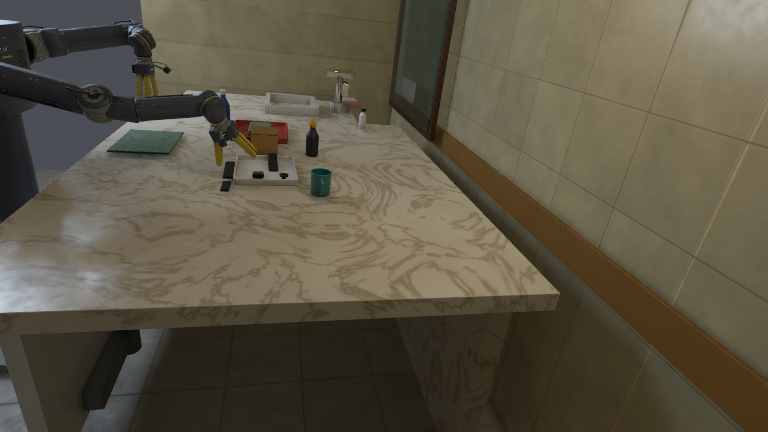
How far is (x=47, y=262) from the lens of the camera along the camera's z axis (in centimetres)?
108.9

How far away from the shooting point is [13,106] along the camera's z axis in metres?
1.592

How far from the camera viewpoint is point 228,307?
1023 millimetres

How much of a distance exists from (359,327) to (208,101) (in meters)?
1.413

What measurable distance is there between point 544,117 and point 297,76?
2.384 meters

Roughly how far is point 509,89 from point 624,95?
66.6 centimetres

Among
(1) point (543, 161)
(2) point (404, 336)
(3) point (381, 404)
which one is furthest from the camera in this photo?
(2) point (404, 336)

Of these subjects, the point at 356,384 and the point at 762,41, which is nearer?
the point at 762,41

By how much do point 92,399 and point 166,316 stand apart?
2.564ft

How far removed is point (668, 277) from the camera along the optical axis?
1.104 m

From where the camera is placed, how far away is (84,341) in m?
1.477

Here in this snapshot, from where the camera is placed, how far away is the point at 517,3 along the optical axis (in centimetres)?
181.5

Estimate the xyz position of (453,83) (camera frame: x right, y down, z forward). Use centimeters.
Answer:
(39.3, -74.9, 246.2)

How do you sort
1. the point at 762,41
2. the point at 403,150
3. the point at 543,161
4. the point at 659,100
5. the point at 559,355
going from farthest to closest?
the point at 403,150
the point at 543,161
the point at 559,355
the point at 659,100
the point at 762,41

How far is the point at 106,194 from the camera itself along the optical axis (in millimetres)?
1471

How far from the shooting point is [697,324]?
40.41 inches

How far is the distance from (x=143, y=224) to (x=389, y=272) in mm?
759

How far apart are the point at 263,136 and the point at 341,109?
113.8 centimetres

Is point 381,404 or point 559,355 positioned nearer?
point 559,355

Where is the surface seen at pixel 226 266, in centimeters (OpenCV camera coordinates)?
(-42.1, 13.5, 116.4)

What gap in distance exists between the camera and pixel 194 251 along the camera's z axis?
3.979 ft

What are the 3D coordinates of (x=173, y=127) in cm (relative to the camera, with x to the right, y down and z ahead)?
(-109.5, -46.0, 226.7)
